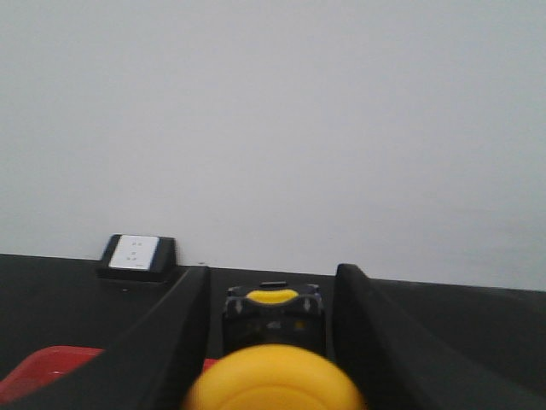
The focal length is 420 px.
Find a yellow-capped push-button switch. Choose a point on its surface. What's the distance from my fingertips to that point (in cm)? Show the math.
Where the fingertips would meet: at (273, 296), depth ≈ 12.0 cm
Yellow-capped push-button switch: at (283, 295), depth ≈ 10.8 cm
Forward = object depth - fingertip depth = 10.8 - 12.0 = -1.2 cm
Right of the fingertips ≈ 0.3 cm
Down from the fingertips ≈ -0.4 cm
Total distance = √(forward² + right² + down²) = √((-1.2)² + 0.3² + (-0.4)²) = 1.3 cm
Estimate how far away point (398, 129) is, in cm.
83.1
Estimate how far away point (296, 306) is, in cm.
10.4
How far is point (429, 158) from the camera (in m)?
0.845
